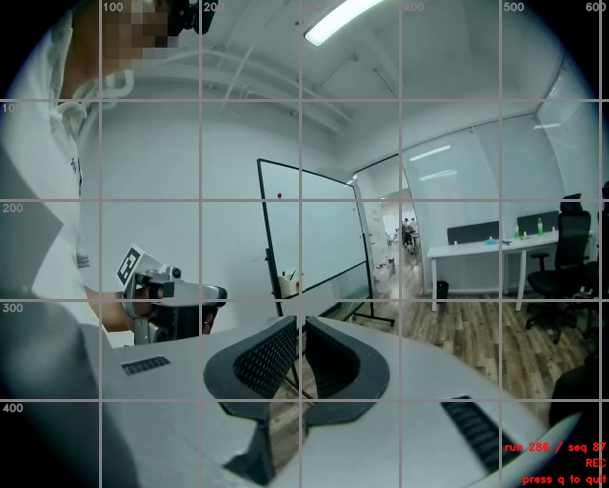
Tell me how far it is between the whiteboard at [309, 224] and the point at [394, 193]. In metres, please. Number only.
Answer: 2.16
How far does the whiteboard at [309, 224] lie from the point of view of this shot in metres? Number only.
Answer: 1.06
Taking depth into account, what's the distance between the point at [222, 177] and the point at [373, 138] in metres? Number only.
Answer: 2.60
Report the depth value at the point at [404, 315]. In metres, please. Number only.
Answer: 1.56
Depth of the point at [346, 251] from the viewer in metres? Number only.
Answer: 1.35
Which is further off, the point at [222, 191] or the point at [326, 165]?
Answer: point at [326, 165]
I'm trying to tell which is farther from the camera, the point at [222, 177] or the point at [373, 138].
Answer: point at [373, 138]
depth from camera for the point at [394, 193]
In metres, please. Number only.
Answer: 2.29
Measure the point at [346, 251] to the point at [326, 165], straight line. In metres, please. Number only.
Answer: 1.91
